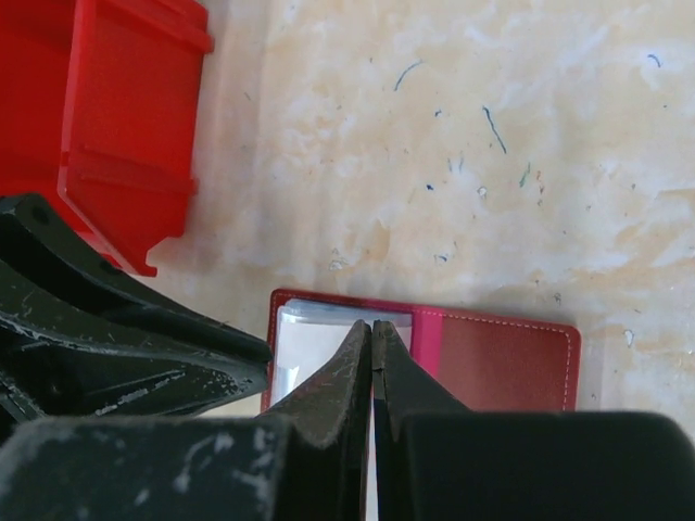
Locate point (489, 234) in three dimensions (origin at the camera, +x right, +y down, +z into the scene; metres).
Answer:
(0.063, -0.011, 0.204)

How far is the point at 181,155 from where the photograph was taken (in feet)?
0.977

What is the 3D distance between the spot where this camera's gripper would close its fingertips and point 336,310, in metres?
0.070

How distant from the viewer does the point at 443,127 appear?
218 millimetres

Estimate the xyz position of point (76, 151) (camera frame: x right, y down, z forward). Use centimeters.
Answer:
(-13.0, -5.2, 23.6)

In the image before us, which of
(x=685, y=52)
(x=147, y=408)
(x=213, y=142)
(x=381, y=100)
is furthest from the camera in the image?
(x=213, y=142)

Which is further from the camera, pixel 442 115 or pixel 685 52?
pixel 442 115

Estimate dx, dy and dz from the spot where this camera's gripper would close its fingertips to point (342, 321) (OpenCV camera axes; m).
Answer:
(-0.011, 0.005, 0.055)

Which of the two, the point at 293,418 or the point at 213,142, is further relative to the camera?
the point at 213,142

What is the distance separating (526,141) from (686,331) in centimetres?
9.8

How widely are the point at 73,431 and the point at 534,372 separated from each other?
18.6cm

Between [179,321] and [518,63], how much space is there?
0.614 feet

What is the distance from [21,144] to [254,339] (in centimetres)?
21.3

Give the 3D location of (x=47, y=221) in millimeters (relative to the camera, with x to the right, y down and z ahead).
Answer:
(-119, -15, 197)

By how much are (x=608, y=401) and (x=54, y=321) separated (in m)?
0.209

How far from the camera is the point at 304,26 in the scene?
0.265m

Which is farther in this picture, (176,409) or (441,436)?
(176,409)

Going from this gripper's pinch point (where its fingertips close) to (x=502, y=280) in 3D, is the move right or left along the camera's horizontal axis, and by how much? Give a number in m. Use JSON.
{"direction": "right", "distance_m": 0.059}

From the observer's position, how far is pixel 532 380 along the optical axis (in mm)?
190

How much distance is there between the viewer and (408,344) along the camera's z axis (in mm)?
218

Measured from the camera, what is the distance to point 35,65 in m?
0.316

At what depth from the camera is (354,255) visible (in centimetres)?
24.1

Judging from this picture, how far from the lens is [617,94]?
17.9 cm

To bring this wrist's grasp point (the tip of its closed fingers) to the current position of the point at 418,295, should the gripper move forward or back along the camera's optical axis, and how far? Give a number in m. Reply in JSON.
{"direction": "forward", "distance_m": 0.072}

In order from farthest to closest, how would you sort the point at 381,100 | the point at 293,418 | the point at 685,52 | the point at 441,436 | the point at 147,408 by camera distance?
1. the point at 381,100
2. the point at 147,408
3. the point at 685,52
4. the point at 293,418
5. the point at 441,436

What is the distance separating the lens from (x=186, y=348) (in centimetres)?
19.8

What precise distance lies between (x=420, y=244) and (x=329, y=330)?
59mm
